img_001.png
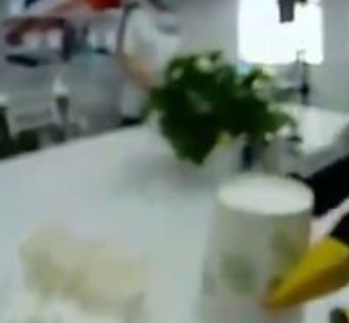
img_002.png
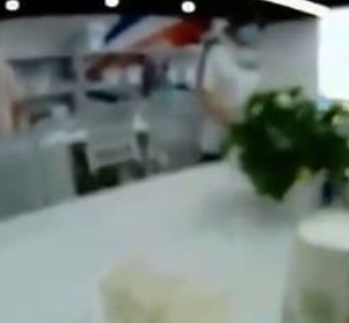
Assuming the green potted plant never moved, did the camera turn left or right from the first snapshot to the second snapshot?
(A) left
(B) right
A
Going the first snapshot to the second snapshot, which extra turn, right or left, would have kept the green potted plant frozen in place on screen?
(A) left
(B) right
B
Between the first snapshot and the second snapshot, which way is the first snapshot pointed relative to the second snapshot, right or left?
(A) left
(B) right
B
